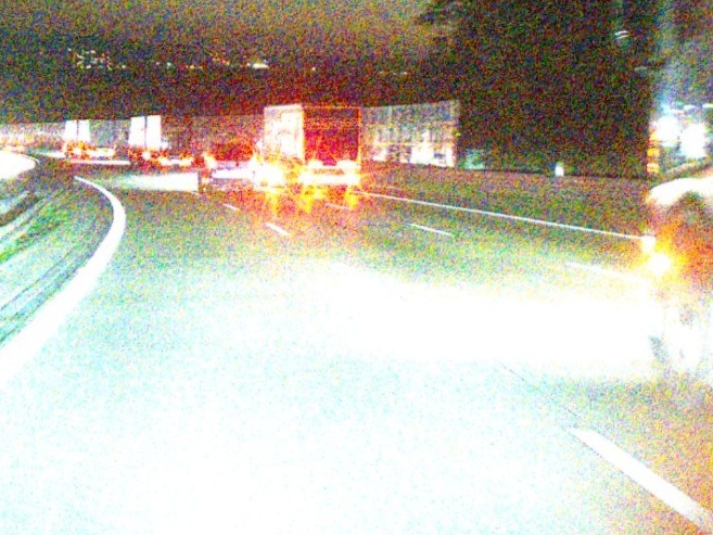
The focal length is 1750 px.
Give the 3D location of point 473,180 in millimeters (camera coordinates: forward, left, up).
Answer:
(74530, -4935, 3512)

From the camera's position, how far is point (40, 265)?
26.9 m

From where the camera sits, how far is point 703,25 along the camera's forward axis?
1109 cm

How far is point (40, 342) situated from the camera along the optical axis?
15.6m

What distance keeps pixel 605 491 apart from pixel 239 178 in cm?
6386

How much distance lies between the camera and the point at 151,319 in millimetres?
17896

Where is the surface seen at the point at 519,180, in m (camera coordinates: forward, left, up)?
(67.21, -6.19, 3.17)

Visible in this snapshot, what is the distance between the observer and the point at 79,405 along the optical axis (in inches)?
452

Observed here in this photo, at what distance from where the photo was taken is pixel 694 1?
10.7 metres

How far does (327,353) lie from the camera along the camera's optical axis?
48.6ft

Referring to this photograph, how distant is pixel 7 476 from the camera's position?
8.97 meters

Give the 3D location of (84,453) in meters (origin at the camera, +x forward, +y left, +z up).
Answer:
(9.72, 1.51, -0.98)

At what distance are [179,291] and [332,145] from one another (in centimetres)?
5287

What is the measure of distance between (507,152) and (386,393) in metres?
66.3

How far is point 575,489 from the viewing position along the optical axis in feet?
28.5
